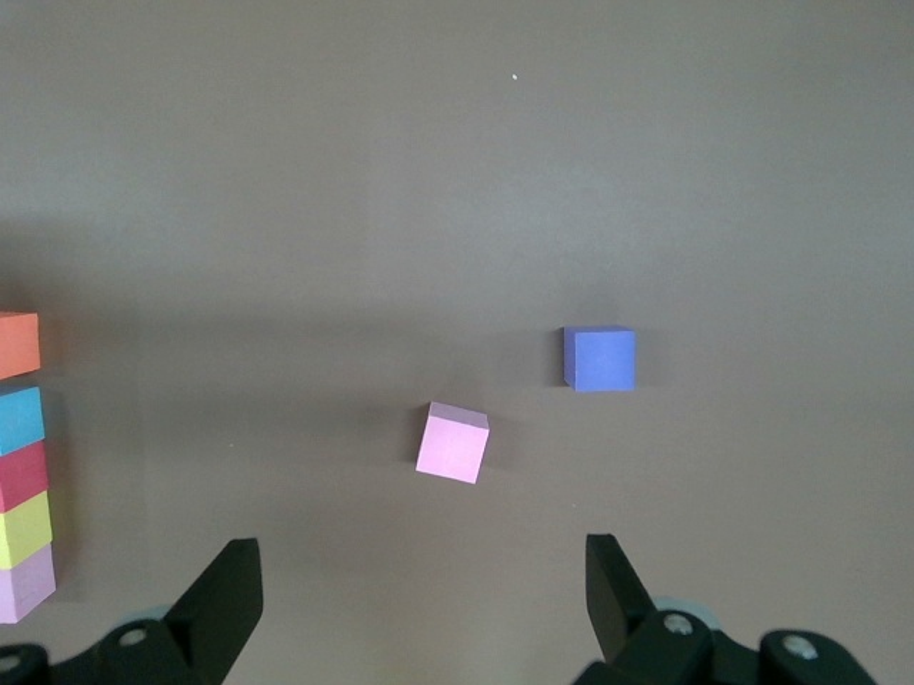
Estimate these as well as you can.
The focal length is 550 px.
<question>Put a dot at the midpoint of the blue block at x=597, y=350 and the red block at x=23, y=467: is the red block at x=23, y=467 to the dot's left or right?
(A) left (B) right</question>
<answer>A</answer>
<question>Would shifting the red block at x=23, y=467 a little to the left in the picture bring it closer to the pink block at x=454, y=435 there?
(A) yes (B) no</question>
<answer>B</answer>
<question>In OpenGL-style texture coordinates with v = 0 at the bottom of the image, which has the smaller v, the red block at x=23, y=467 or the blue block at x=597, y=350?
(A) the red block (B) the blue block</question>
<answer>A</answer>
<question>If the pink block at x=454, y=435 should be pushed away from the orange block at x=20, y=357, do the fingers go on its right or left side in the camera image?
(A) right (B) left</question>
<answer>B</answer>
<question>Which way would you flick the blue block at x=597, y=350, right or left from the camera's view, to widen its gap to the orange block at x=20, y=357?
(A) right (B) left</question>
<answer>A</answer>
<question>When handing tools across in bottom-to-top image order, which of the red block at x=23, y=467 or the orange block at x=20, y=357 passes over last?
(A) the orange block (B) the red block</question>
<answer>A</answer>
